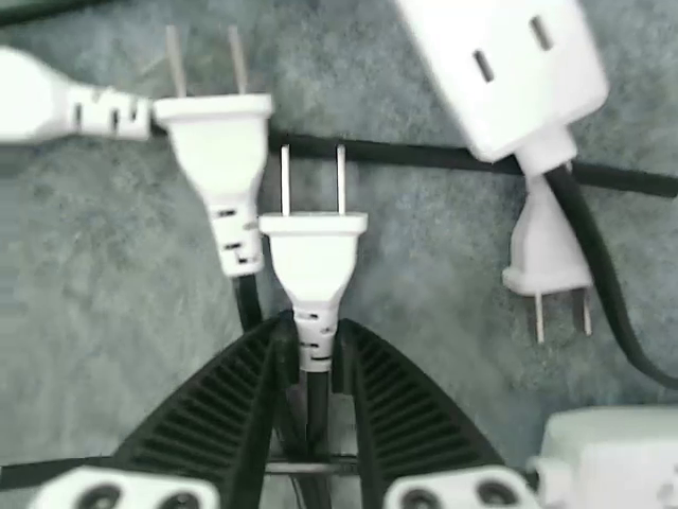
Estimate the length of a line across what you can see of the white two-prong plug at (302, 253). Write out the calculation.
True span ≈ 2.0 cm
Opposite edges: (270, 245), (354, 267)
Span in pixels = √((354 - 270)² + (267 - 245)²) = 87 px
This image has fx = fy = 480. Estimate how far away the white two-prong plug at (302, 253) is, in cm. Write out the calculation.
Distance from the camera = focal length · true span / span in pixels = 480 · 2.0 / 87 = 11.0 cm
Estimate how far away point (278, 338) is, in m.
0.111
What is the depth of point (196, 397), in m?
0.094
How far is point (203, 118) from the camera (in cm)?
10.1
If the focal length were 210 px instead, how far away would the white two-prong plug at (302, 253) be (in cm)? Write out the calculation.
Distance from the camera = focal length · true span / span in pixels = 210 · 2.0 / 87 = 4.8 cm
